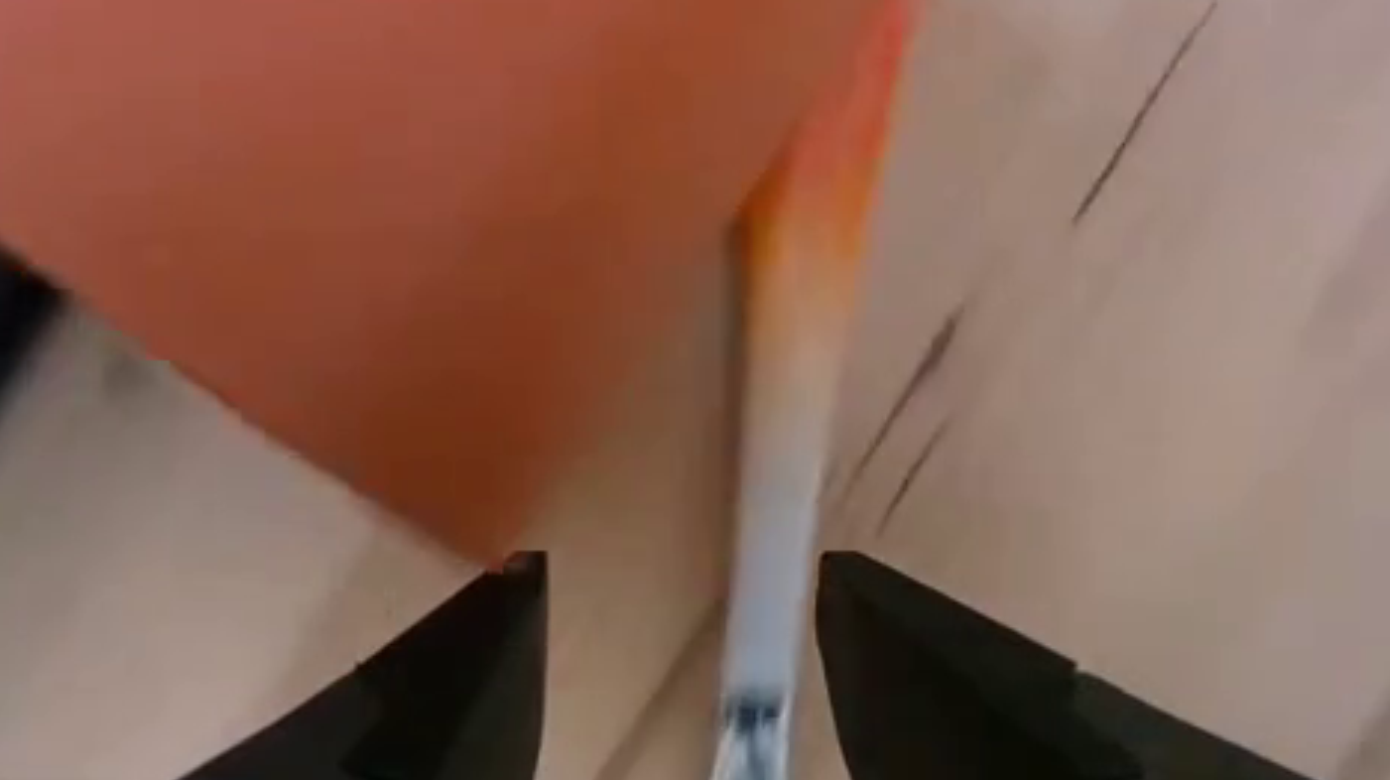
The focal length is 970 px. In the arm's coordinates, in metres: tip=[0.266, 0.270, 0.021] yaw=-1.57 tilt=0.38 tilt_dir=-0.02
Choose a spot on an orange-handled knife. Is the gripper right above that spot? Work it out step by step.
Orange-handled knife: at (772, 528)
Where the gripper would land: (679, 574)
Gap right in the image ~ 0.012 m
Gap up in the image ~ 0.006 m
Image right, in the arm's axes = (cos(yaw), sin(yaw)) = (cos(-1.57), sin(-1.57)) = (0.001, -1.000)
Image up, in the arm's axes = (-sin(yaw), cos(yaw)) = (1.000, 0.001)
Move = gap right * image right + gap up * image up = 0.012 * (0.001, -1.000) + 0.006 * (1.000, 0.001) = (0.006, -0.012) m
New position = tip + move = (0.266, 0.270) + (0.006, -0.012) = (0.272, 0.258) m
Distance to move = sqrt(0.006**2 + (-0.012)**2) = 0.013 m
Lined up (within 0.02 m)? 0.013 < 0.02, so yes
